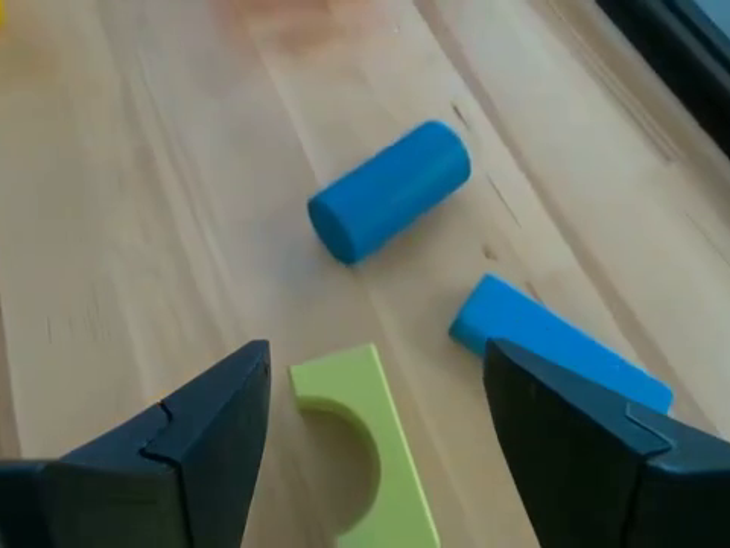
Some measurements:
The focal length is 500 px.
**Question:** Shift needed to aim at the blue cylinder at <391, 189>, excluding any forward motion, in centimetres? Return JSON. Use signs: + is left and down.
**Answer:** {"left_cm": -1.0, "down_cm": -2.0}

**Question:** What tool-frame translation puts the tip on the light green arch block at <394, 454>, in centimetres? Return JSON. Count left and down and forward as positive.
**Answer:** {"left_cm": -0.6, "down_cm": 4.4, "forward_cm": 2.1}

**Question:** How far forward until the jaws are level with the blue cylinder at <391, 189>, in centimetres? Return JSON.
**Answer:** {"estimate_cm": 8.9}

